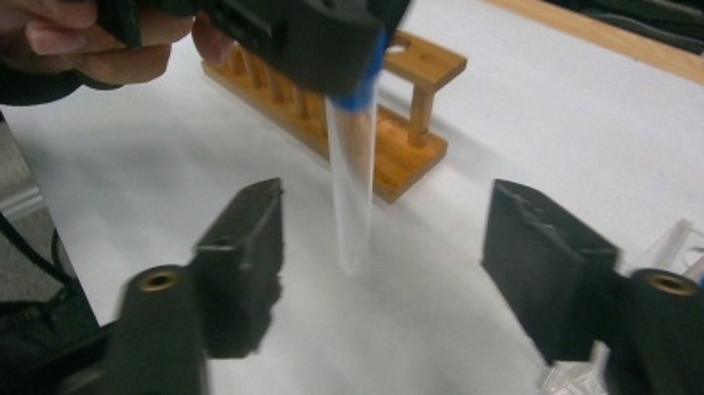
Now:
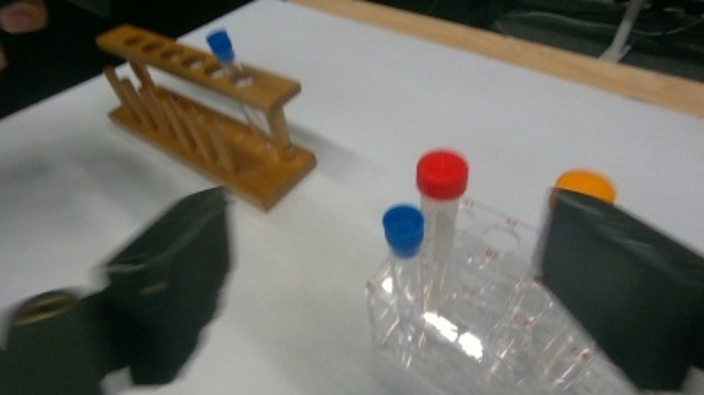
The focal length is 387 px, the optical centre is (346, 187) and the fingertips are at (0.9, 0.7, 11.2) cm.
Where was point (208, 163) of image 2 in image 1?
[320, 136]
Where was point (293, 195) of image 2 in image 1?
[420, 187]
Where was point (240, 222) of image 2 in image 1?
[359, 209]
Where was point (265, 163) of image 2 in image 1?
[391, 146]
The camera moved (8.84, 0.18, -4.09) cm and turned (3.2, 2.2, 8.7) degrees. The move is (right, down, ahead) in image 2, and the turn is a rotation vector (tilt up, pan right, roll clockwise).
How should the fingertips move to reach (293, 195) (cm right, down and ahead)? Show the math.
In image 1: (420, 187)
Lens distortion: small
Corrected for the turn = (420, 187) rotated by (-3.2, -2.2, -8.7) degrees = (406, 198)
Disparity in x = 406 - 293 = 113 px
Pixels from centre = 406 - 346 = 60 px
Depth = (focal length * move right - pixels from centre * move ahead) / disparity = (387 * 8.84 - 60 * (-4.09)) / 113 = (3421.08 - (-245.4)) / 113 = 3666.48 / 113 = 32.4 cm
Right of the camera = (x - centre x) * depth / focal length = (293 - 346) * 32.4 / 387 = -4.4 cm
Down from the camera = (y - centre y) * depth / focal length = (195 - 187) * 32.4 / 387 = 0.7 cm
From the fingertips = (right, down, depth) - fingertips = (-4.4, 0.7, 32.4) - (0.9, 0.7, 11.2) = (-5.3, 0.0, 21.2) cm
Would the fingertips close on that exact spot? no
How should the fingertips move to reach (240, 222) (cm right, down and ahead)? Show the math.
In image 1: (359, 209)
Lens distortion: small
Corrected for the turn = (359, 209) rotated by (-3.2, -2.2, -8.7) degrees = (349, 230)
Disparity in x = 349 - 240 = 109 px
Pixels from centre = 349 - 346 = 3 px
Depth = (focal length * move right - pixels from centre * move ahead) / disparity = (387 * 8.84 - 3 * (-4.09)) / 109 = (3421.08 - (-12.27)) / 109 = 3433.35 / 109 = 31.5 cm
Right of the camera = (x - centre x) * depth / focal length = (240 - 346) * 31.5 / 387 = -8.6 cm
Down from the camera = (y - centre y) * depth / focal length = (222 - 187) * 31.5 / 387 = 2.8 cm
From the fingertips = (right, down, depth) - fingertips = (-8.6, 2.8, 31.5) - (0.9, 0.7, 11.2) = (-9.5, 2.1, 20.3) cm
Would the fingertips close on that exact spot? no
